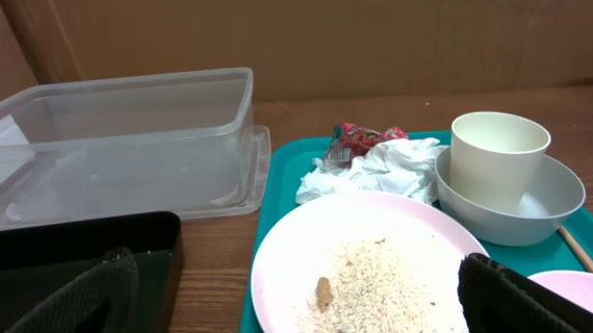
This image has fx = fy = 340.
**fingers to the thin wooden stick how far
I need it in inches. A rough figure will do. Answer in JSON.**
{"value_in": 12}

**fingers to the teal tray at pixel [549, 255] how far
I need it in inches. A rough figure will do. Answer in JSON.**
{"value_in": 11}

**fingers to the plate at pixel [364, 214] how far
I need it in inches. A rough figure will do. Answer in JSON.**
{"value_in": 9}

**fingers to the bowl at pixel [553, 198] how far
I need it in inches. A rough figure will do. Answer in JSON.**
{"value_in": 12}

